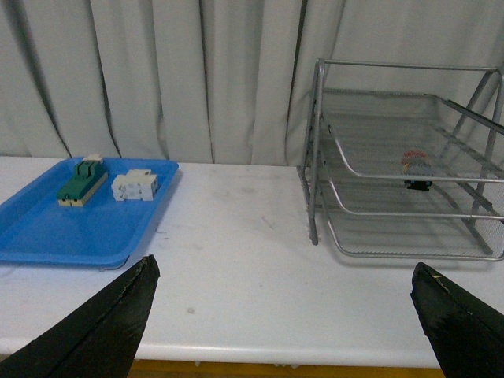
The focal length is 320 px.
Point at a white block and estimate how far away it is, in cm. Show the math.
Position in the image: (135, 186)
Edges: (112, 184), (158, 185)
Size in the image = sqrt((158 - 112)^2 + (185 - 184)^2) = 46 px
Physical size: about 8.5 cm
Depth = focal length * physical size / size in the image = 320 * 8.5 / 46 = 59.1 cm
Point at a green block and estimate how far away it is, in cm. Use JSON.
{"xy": [81, 181], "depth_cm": 60.6}
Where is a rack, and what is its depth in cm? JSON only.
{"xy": [315, 157], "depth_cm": 50.7}
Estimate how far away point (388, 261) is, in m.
0.475
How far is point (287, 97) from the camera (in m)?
0.642
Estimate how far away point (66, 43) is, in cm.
59.6
